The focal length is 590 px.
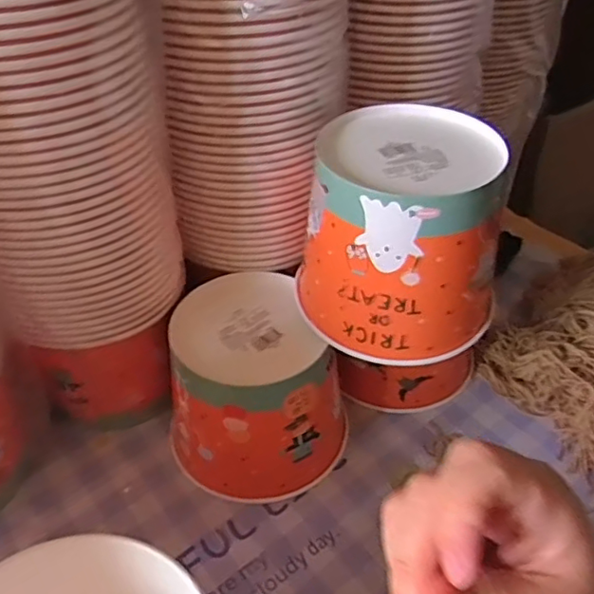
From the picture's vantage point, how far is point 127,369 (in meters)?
0.501

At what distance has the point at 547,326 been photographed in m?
0.605

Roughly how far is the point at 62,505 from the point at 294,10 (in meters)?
0.433

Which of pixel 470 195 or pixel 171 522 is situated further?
pixel 171 522

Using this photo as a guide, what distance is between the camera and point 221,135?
439mm

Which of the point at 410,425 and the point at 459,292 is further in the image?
the point at 410,425

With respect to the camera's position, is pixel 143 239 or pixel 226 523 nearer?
pixel 143 239

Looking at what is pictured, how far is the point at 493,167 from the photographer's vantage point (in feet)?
1.293

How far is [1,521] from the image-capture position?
0.496 metres

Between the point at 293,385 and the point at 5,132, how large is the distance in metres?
0.254

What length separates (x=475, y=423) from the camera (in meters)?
0.589

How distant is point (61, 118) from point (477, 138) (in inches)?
10.91

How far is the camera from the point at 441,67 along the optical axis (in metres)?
0.509

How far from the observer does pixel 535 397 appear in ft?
1.888

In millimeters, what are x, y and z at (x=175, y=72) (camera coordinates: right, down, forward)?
(-84, -154, 408)

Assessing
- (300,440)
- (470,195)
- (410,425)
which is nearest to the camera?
(470,195)

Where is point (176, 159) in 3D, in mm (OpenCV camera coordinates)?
(-94, -107, 465)

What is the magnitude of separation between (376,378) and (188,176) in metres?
0.253

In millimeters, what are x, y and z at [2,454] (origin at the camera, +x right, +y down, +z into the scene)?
(-239, 127, 482)

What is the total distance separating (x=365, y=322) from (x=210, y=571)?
23.4 centimetres

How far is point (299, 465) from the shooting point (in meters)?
0.492

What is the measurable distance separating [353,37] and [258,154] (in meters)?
0.134

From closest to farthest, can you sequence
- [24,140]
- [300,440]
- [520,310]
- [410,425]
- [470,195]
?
[24,140] < [470,195] < [300,440] < [410,425] < [520,310]
